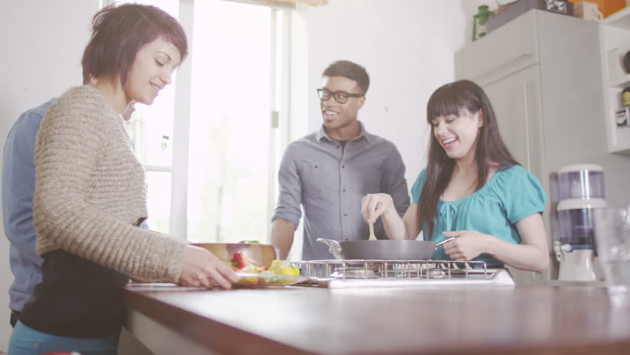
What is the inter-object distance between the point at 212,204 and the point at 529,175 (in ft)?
5.31

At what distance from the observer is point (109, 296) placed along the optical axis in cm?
78

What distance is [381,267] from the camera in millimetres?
939

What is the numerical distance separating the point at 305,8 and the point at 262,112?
0.58 meters

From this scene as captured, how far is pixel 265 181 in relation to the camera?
108 inches

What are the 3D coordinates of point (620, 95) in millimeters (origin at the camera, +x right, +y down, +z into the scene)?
(1515, -406, 2605)

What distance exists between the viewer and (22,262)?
111 cm

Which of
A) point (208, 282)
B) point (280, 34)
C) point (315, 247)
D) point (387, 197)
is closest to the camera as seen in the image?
point (208, 282)

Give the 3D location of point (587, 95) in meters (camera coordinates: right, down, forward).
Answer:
(1.35, -0.40, 2.60)

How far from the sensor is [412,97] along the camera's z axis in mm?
2871

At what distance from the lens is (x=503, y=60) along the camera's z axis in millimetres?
2680

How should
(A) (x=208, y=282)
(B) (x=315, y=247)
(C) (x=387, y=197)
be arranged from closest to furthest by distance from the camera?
(A) (x=208, y=282), (C) (x=387, y=197), (B) (x=315, y=247)

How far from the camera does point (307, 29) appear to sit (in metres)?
2.71

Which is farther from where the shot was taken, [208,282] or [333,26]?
[333,26]

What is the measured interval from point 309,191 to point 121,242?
5.61 feet

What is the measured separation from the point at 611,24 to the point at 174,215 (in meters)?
2.37

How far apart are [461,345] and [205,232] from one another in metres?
2.44

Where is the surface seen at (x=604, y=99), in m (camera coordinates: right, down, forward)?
(1.44, -0.39, 2.62)

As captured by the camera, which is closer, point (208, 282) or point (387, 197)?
point (208, 282)

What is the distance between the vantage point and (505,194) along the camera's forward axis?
1403 millimetres

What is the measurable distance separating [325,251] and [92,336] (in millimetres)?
1636

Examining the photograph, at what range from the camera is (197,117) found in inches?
104
